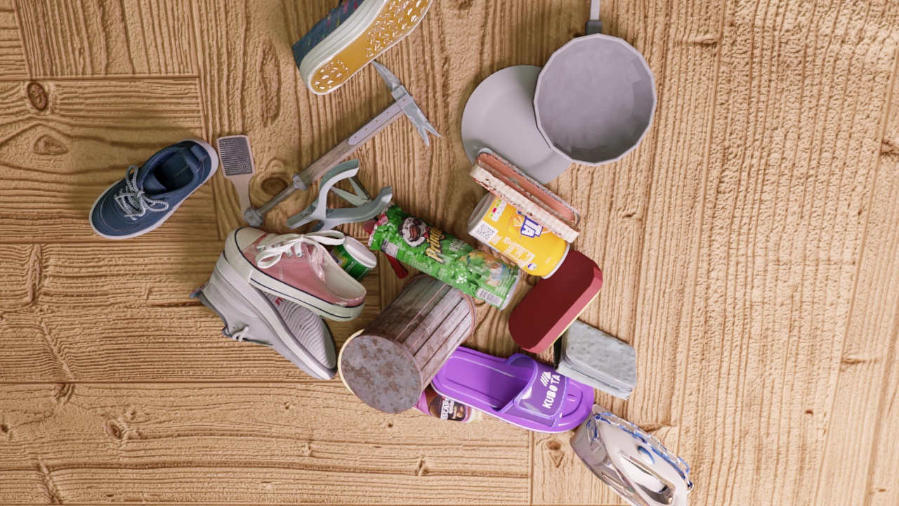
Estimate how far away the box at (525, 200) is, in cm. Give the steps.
Edges: (475, 161), (579, 230)
Physical size across the line of sight: about 18.1 cm
Apparent size = sqrt((579 - 475)^2 + (230 - 161)^2) = 125 px
Focal length: about 640 px
Distance = focal length * physical size / apparent size = 640 * 18.1 / 125 = 92.7 cm
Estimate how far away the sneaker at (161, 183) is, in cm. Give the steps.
Edges: (102, 236), (203, 140)
Physical size across the line of sight: about 20.6 cm
Apparent size = sqrt((203 - 102)^2 + (236 - 140)^2) = 139 px
Distance = focal length * physical size / apparent size = 640 * 20.6 / 139 = 94.8 cm
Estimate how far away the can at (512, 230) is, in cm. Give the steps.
Edges: (474, 209), (560, 266)
Physical size across the line of sight: about 15.4 cm
Apparent size = sqrt((560 - 474)^2 + (266 - 209)^2) = 103 px
Distance = focal length * physical size / apparent size = 640 * 15.4 / 103 = 95.7 cm
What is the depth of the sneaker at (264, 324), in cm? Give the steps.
Edges: (202, 285), (336, 373)
Physical size across the line of sight: about 25.3 cm
Apparent size = sqrt((336 - 202)^2 + (373 - 285)^2) = 160 px
Distance = focal length * physical size / apparent size = 640 * 25.3 / 160 = 101.2 cm
